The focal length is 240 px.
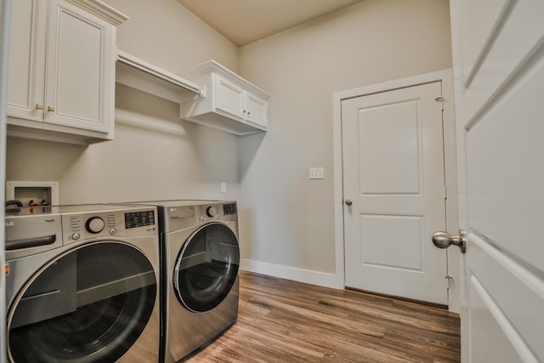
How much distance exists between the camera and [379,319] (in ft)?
6.26

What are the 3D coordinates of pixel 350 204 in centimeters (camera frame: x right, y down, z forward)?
(80, 23, 248)

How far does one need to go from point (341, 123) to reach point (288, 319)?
6.17 feet

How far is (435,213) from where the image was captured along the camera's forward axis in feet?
6.94

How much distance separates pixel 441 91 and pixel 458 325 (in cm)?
186

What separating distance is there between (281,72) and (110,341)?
284 cm

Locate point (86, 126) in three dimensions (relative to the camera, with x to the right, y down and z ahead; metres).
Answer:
(-1.05, -0.31, 1.38)

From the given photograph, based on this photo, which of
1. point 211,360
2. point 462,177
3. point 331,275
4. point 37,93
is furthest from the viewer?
point 331,275

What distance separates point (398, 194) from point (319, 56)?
1.68 m

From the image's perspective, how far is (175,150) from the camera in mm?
2338

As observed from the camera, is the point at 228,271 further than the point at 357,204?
No

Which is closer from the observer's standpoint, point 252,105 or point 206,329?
point 206,329

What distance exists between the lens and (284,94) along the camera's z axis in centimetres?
288

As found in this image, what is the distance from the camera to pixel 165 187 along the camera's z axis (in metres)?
2.23

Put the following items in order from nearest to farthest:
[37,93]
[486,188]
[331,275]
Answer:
[486,188] < [37,93] < [331,275]

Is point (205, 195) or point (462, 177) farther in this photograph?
point (205, 195)

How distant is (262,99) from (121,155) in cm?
162

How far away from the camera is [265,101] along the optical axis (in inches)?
115

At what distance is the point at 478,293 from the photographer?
1.99 feet

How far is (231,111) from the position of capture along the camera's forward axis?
7.88ft

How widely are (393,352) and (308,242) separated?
1288mm

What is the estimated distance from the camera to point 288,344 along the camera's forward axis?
1.60m

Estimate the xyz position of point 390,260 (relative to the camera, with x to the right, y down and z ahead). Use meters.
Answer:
(1.11, 0.74, 2.29)
